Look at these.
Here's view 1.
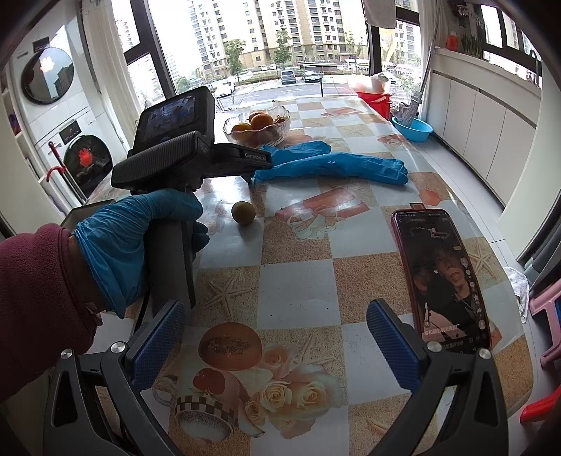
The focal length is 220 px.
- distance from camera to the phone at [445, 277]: 14.1 centimetres
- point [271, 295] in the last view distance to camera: 17.7 centimetres
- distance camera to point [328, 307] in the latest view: 16.1 centimetres
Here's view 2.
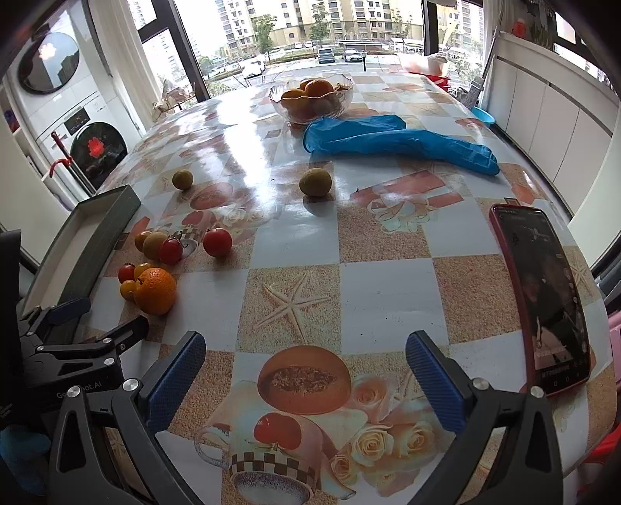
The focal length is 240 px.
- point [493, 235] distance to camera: 14.9 centimetres
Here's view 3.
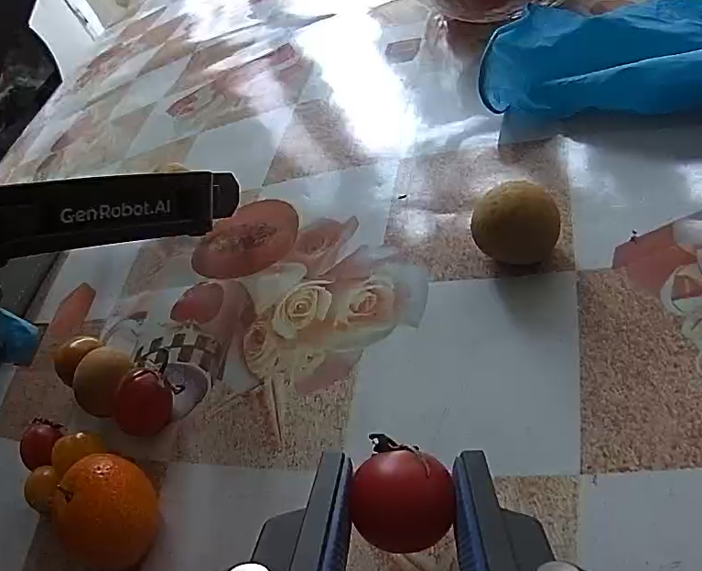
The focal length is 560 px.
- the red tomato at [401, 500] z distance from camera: 10.3 centimetres
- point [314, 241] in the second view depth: 17.6 centimetres
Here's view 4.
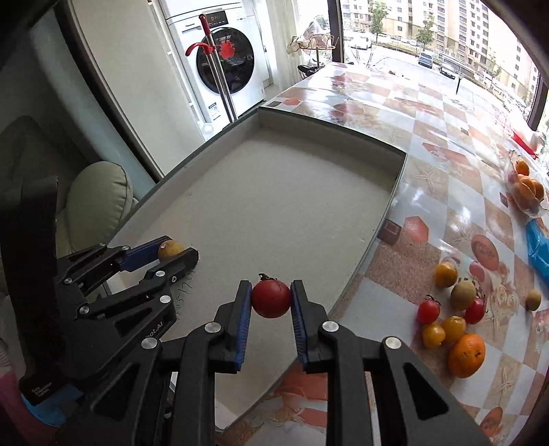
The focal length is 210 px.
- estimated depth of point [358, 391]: 4.4 centimetres
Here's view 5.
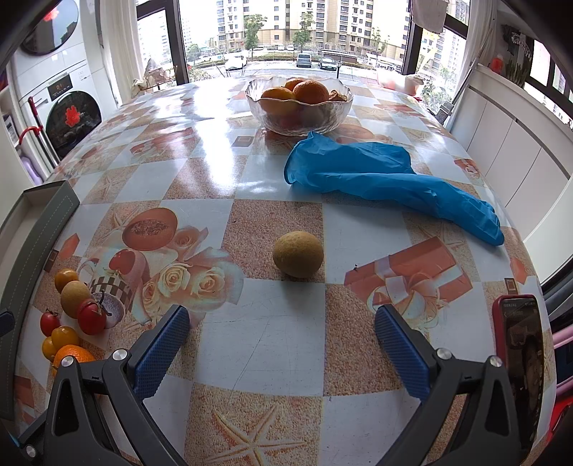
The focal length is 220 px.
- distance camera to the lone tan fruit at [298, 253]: 11.2 centimetres
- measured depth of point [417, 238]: 14.1 centimetres
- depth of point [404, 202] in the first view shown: 21.9 centimetres
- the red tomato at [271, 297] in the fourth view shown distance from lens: 10.7 centimetres
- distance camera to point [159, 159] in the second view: 34.5 centimetres
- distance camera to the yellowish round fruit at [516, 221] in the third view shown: 15.6 centimetres
